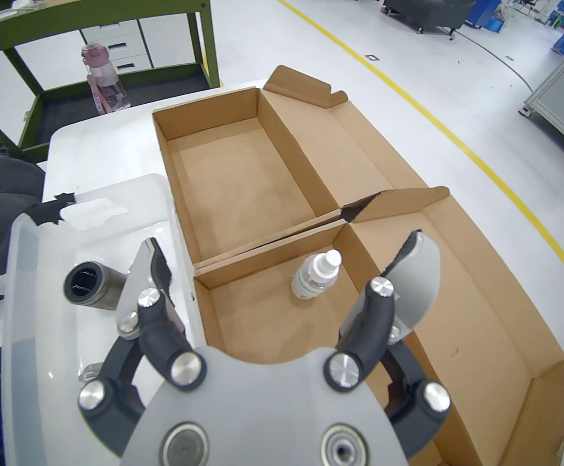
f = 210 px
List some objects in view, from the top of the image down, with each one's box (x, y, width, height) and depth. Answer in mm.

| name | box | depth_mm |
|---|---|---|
| black sofa | [385, 0, 91, 40] | 2313 |
| white drawer cabinet | [82, 19, 58, 24] | 1220 |
| pink water bottle | [82, 43, 49, 71] | 701 |
| cardboard box | [153, 66, 250, 202] | 408 |
| cardboard box | [195, 188, 369, 278] | 283 |
| white plastic bottle | [291, 249, 50, 51] | 206 |

